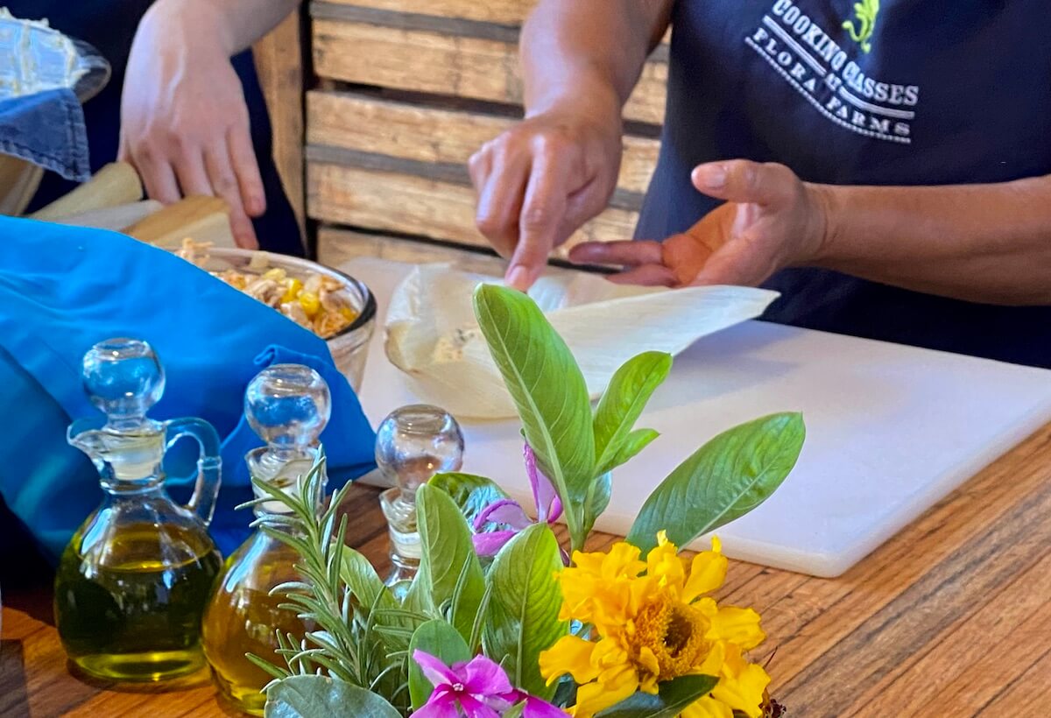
Prompt: How far is the second corn husk at pixel column 571, row 311 from the glass bottle with stopper at pixel column 137, row 531? (Unit: cm) Just the number.
Response: 45.1

Prompt: How long is the second corn husk at pixel column 571, row 311 at its longest point? (Unit: cm) Just the number.
Response: 25.5

Prompt: The length of the glass bottle with stopper at pixel column 137, row 531 is what? (Unit: cm) Just the number.
Response: 15.4

Prompt: Which one is more distant from the lens: the glass bottle with stopper at pixel column 137, row 531 or the second corn husk at pixel column 571, row 311?
Response: second corn husk

